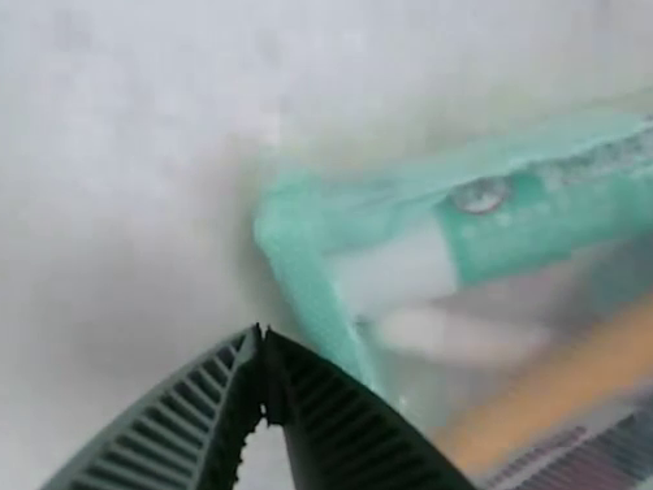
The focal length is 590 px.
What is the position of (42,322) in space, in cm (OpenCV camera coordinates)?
(-7.3, 2.0, 14.9)

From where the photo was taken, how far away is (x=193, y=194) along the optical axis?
0.474ft

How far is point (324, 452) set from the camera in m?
0.097

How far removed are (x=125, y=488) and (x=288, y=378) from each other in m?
0.037

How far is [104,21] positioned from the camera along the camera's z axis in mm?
127

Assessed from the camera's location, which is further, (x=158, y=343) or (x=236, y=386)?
(x=158, y=343)

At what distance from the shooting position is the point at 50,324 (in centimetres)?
14.9

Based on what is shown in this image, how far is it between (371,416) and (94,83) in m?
0.094

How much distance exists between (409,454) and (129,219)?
0.289 ft

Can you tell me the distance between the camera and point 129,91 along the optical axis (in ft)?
0.437

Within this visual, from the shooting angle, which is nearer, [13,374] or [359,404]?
[359,404]

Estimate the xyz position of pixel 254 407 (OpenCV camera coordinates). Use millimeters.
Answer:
(-15, 33, 118)

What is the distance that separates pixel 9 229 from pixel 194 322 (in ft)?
0.167

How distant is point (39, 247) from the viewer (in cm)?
14.2

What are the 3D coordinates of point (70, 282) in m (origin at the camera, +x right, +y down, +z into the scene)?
(-0.065, 0.010, 0.146)

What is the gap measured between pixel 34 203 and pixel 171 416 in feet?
0.235

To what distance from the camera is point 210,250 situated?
0.492 ft

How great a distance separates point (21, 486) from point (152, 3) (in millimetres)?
135

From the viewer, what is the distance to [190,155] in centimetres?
14.1

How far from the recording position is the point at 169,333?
0.510 feet
